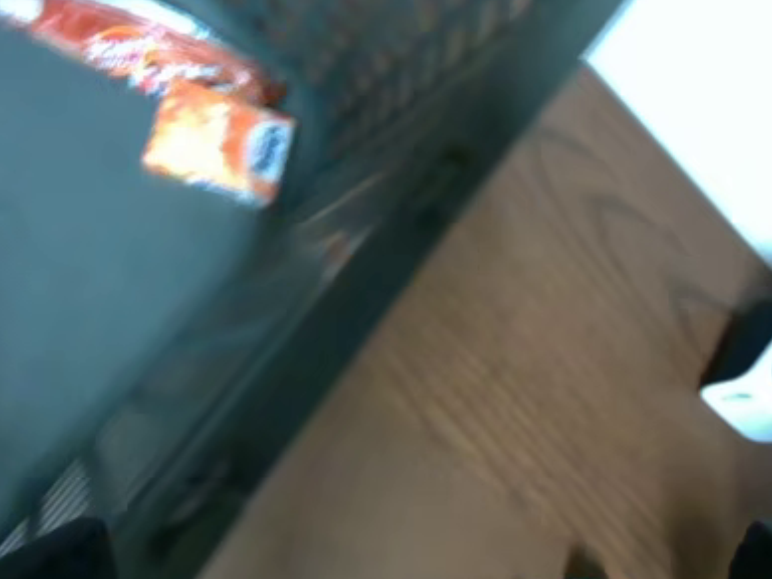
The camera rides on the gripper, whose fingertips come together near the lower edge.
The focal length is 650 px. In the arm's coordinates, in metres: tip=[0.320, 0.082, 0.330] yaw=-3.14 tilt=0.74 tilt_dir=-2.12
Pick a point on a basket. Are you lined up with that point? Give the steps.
Basket: pixel (424, 56)
Spot straight below the gripper: (177, 454)
Error right in the image ≈ 0.083 m
Error up in the image ≈ 0.196 m
Image right, in the arm's axes = (cos(yaw), sin(yaw)) = (cos(-3.14), sin(-3.14)) = (-1.000, -0.002)
Image up, in the arm's axes = (-sin(yaw), cos(yaw)) = (0.002, -1.000)
Move = error right × image right + error up × image up = 0.083 × (-1.000, -0.002) + 0.196 × (0.002, -1.000) = (-0.083, -0.196) m
Target = tip + move = (0.320, 0.082) + (-0.083, -0.196) = (0.237, -0.114) m
Length of the move = √((-0.083)² + (-0.196)²) = 0.213 m
Lined up (within 0.02 m)? 0.213 ≥ 0.02, so no
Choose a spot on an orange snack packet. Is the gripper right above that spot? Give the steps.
Orange snack packet: pixel (217, 148)
Spot straight below the gripper: (177, 454)
Error right in the image ≈ 0.003 m
Error up in the image ≈ 0.174 m
Image right, in the arm's axes = (cos(yaw), sin(yaw)) = (cos(-3.14), sin(-3.14)) = (-1.000, -0.002)
Image up, in the arm's axes = (-sin(yaw), cos(yaw)) = (0.002, -1.000)
Move = error right × image right + error up × image up = 0.003 × (-1.000, -0.002) + 0.174 × (0.002, -1.000) = (-0.003, -0.174) m
Target = tip + move = (0.320, 0.082) + (-0.003, -0.174) = (0.317, -0.092) m
Length of the move = √((-0.003)² + (-0.174)²) = 0.174 m
Lined up (within 0.02 m)? 0.174 ≥ 0.02, so no
